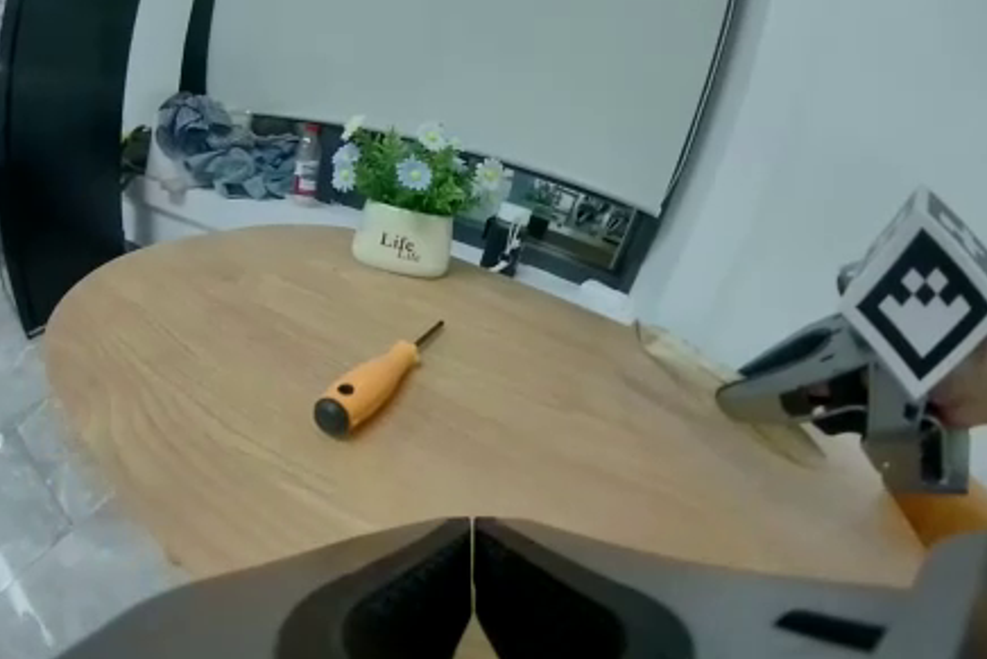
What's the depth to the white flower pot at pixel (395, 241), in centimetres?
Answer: 38.7 cm, roughly.
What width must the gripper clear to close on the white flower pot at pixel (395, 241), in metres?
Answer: roughly 0.069 m
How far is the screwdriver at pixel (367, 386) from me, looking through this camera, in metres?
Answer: Looks like 0.184 m.
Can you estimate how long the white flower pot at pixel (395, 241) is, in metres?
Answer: Probably 0.113 m.
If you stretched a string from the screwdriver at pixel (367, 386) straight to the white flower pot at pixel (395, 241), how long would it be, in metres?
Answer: Straight line: 0.251 m.
